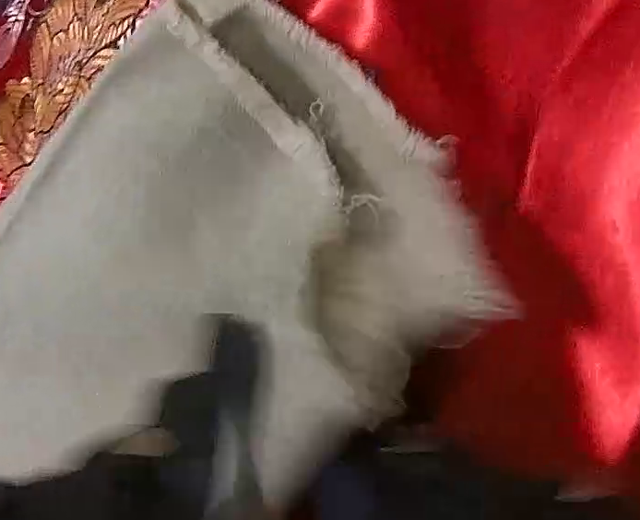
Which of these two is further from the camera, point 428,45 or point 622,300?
point 428,45

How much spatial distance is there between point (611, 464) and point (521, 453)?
17mm

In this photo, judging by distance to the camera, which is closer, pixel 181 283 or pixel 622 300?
pixel 622 300

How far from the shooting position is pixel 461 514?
71mm

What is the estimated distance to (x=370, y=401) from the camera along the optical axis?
9.6 centimetres

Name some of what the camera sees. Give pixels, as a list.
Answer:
- pants (171, 217)

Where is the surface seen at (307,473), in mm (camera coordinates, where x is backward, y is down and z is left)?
(-95, 38, 2)

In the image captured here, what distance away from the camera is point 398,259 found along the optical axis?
0.103 metres

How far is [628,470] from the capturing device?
7.8 cm

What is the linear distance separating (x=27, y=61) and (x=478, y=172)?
0.239 meters

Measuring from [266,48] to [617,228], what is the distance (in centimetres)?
8.6

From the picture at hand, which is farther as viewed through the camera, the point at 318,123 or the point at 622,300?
the point at 318,123

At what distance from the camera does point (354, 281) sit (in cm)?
10.5

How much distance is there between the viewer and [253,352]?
4.20 inches

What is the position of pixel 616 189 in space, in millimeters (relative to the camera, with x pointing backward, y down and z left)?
(-82, -10, -48)

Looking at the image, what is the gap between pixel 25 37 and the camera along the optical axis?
9.90 inches

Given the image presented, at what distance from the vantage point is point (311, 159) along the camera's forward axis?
4.31 inches
